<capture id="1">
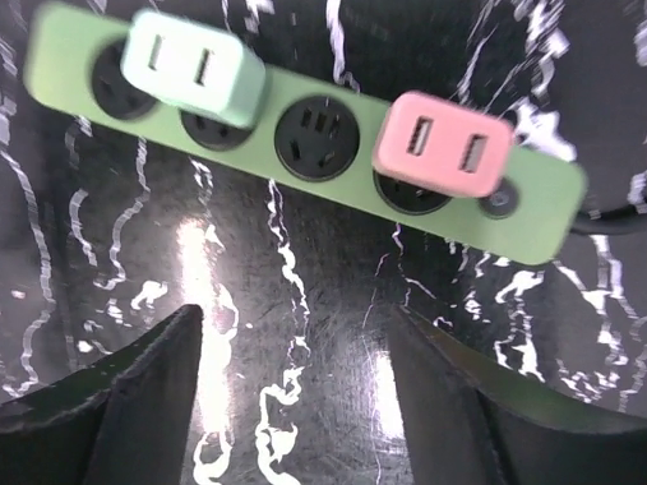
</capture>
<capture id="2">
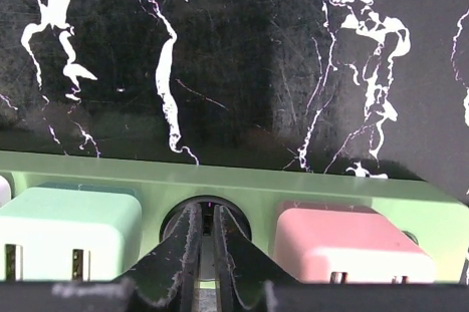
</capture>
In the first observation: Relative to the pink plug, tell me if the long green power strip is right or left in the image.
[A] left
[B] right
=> A
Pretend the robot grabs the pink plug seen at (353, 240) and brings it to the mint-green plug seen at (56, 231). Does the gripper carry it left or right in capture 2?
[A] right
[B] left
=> B
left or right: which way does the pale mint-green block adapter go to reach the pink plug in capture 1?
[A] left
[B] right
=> B
